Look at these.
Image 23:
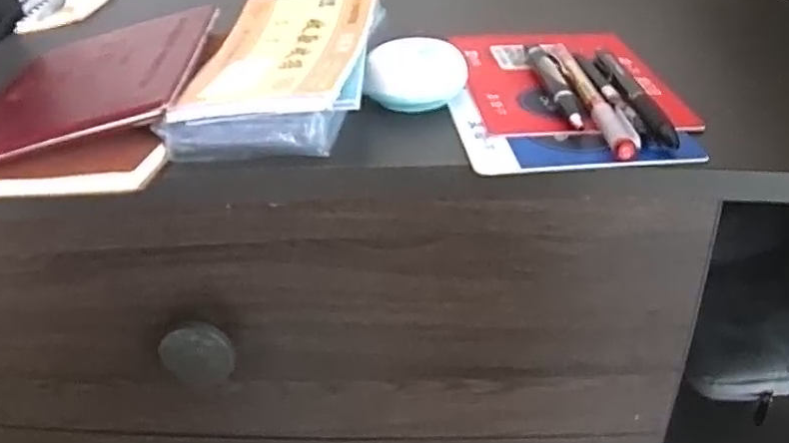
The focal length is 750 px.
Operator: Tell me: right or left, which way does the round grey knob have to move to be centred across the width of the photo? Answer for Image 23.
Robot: right
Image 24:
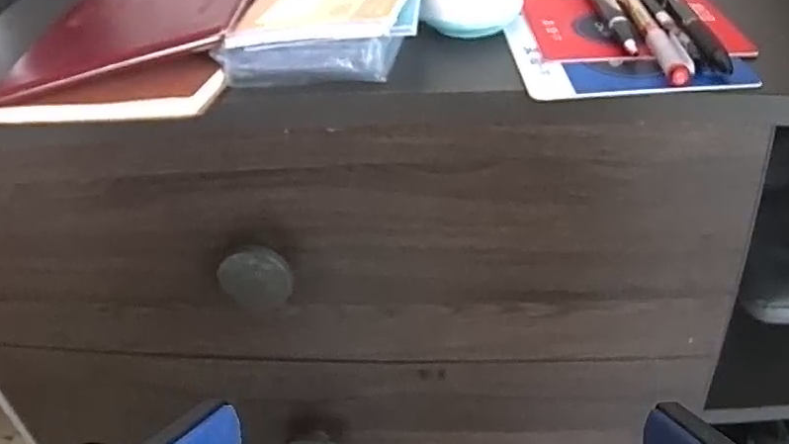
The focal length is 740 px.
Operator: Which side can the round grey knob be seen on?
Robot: left
